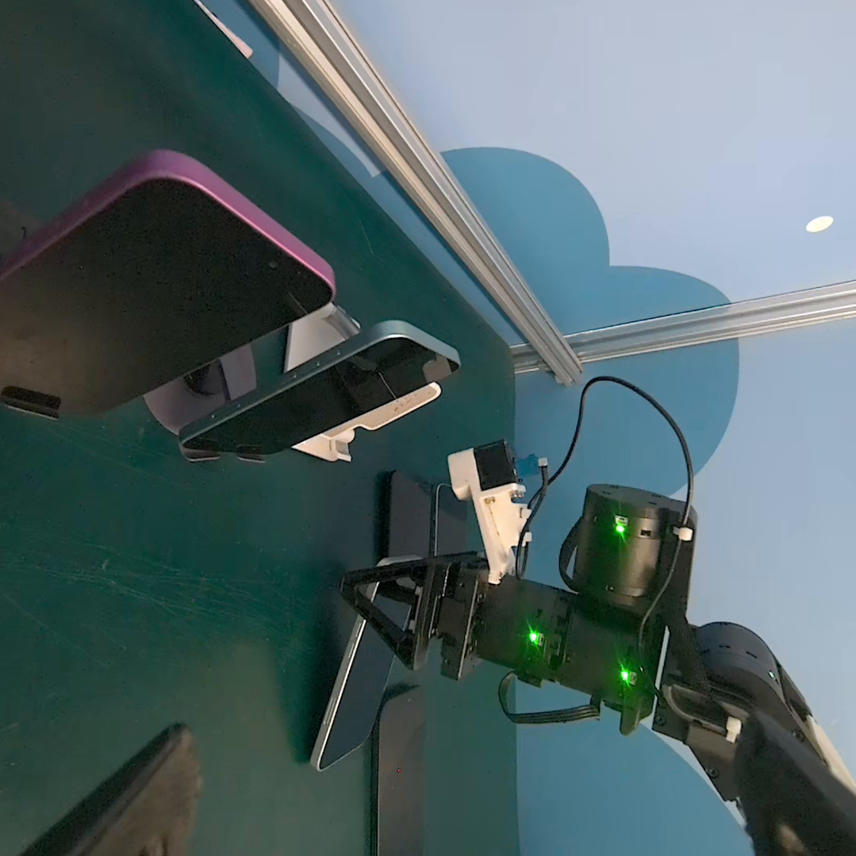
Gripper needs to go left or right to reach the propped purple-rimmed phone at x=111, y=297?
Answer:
I'm going with left.
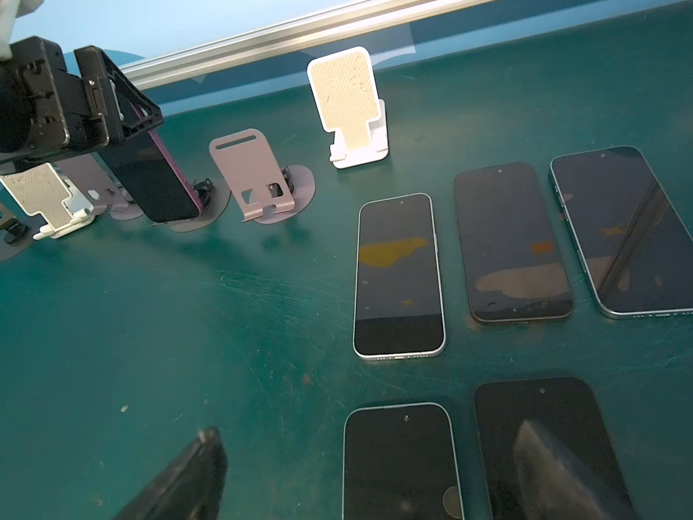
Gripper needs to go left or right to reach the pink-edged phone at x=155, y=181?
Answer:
I'm going with left.
